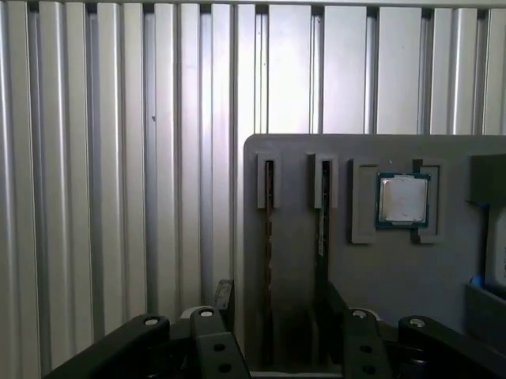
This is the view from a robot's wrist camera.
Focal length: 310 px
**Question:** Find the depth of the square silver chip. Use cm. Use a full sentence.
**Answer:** The square silver chip appears at a camera distance of 20.7 centimeters.

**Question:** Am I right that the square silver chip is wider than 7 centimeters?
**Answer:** Nope.

